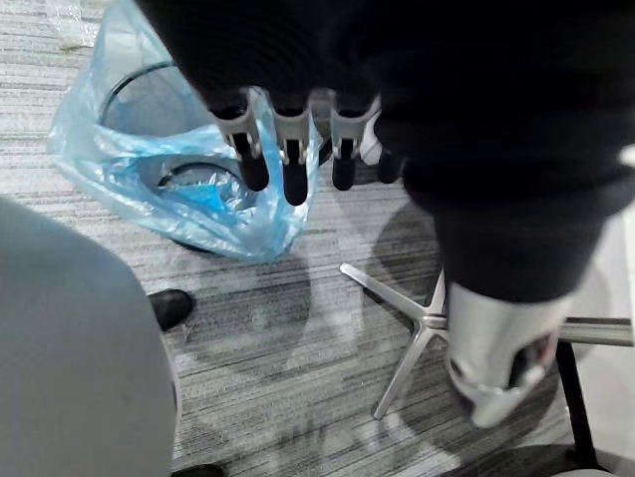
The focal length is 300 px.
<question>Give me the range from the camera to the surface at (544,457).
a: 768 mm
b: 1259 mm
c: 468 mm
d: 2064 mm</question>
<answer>a</answer>
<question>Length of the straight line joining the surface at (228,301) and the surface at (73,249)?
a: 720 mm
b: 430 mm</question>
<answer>b</answer>
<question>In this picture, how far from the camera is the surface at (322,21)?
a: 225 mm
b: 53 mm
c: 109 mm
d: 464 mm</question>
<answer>b</answer>
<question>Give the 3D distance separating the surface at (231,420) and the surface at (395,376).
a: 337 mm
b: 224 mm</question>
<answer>a</answer>
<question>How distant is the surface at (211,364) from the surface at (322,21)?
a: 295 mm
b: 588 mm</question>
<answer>b</answer>
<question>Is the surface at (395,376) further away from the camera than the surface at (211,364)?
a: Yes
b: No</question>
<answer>a</answer>
